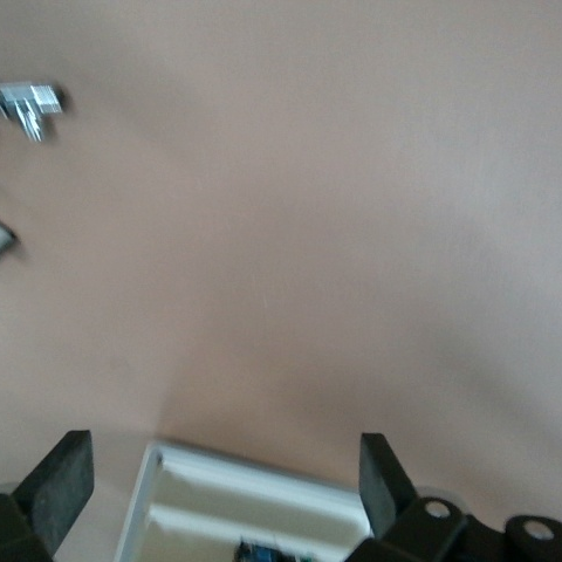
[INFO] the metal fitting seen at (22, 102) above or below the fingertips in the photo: above
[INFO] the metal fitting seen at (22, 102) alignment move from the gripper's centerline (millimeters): 171 left and 189 up
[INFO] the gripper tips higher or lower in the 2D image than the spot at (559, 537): higher
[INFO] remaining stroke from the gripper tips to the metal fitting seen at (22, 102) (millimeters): 205
